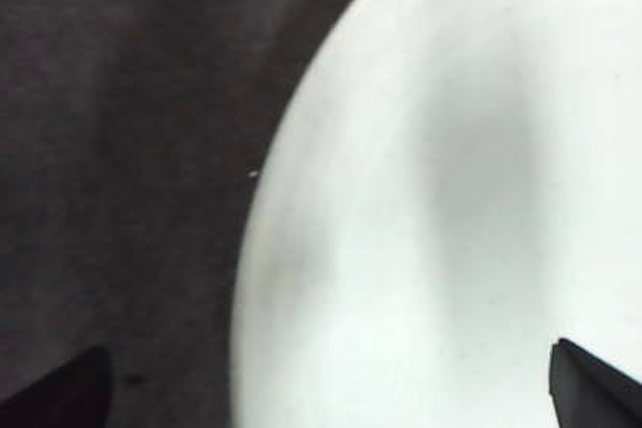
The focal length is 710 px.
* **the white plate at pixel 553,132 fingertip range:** 0.080m
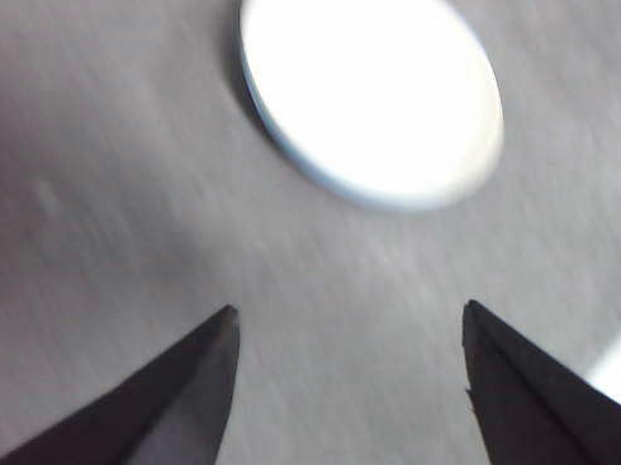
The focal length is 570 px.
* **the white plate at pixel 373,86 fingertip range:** 0.319m
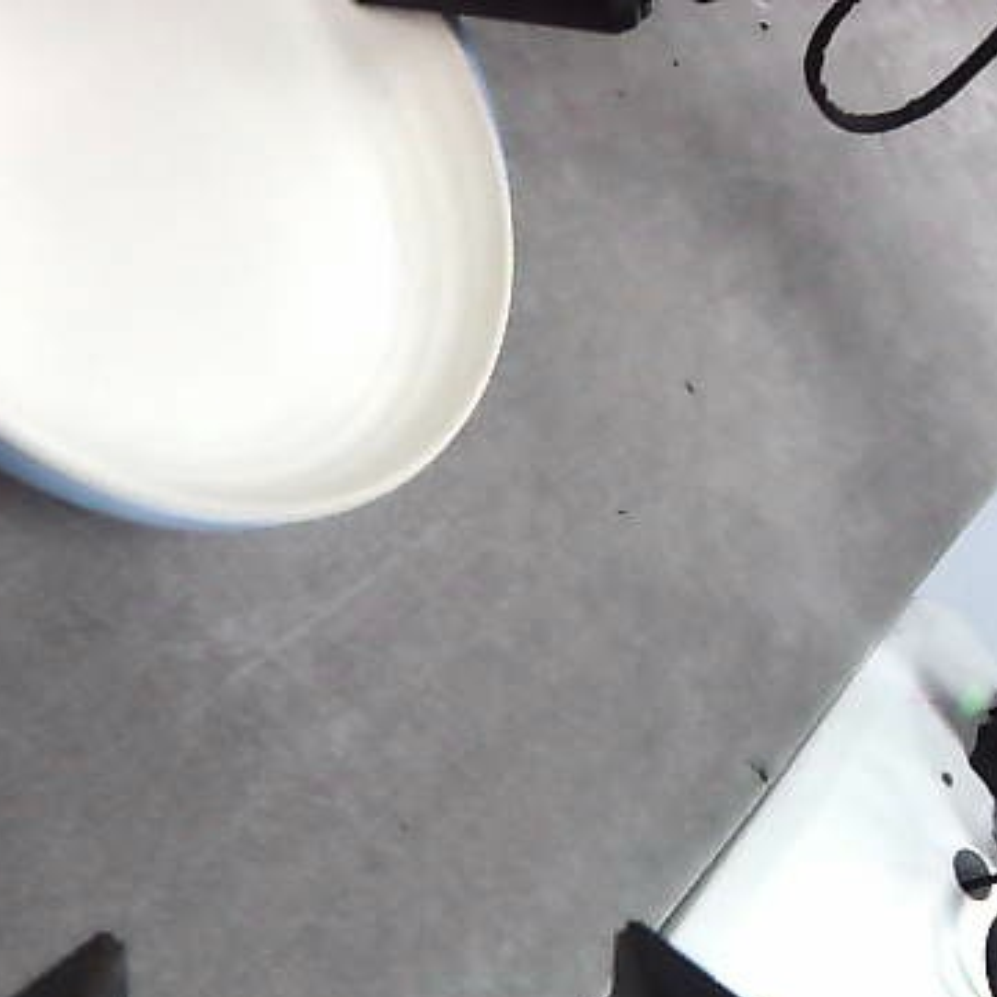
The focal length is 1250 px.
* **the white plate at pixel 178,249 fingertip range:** 0.310m
